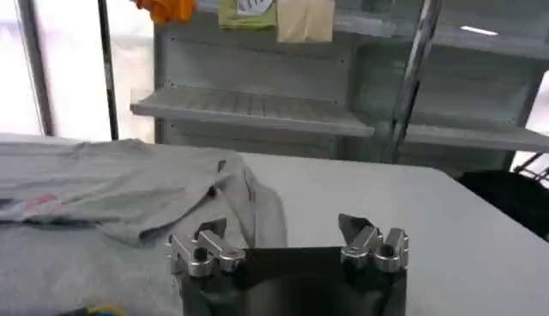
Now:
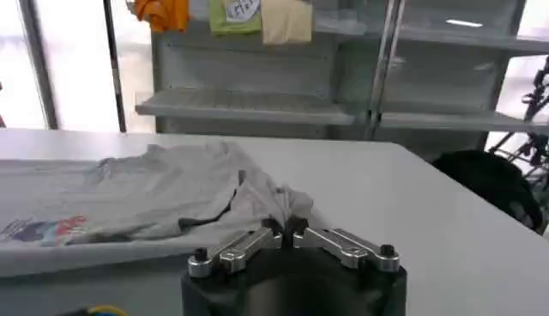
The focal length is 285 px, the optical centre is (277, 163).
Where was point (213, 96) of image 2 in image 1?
[218, 97]
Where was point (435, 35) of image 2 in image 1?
[471, 41]
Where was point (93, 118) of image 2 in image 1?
[90, 113]
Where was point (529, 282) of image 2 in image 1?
out of view
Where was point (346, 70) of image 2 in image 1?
[365, 76]
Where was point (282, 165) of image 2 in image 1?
[300, 199]
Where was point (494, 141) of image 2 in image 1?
[521, 160]
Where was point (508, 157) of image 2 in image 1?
[533, 177]
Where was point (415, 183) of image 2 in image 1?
[480, 235]
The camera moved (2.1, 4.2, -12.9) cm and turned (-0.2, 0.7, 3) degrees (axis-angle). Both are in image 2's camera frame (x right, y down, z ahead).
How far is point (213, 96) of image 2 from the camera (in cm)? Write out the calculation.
Match in image 1: (218, 97)
Lens distortion: small
With the camera's turn undone = (218, 97) rotated by (0.2, -0.7, -3) degrees = (211, 99)
Shift in y = 99 − 96 = 3 px, too small to triangulate
Depth ≈ 134.5 cm
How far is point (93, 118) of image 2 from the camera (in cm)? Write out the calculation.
Match in image 1: (90, 113)
Lens distortion: small
With the camera's turn undone = (90, 113) rotated by (0.2, -0.7, -3) degrees = (82, 122)
Shift in x = 82 − 93 = -11 px
Pixels from centre = 82 − 277 = -195 px
Depth = (focal length × move right − pixels from centre × move ahead) / shift = (285 × 2.1 − (-195) × (-12.9)) / (-11) = (598.5 − 2515.5) / (-11) = -1917 / (-11) = 174.3 cm
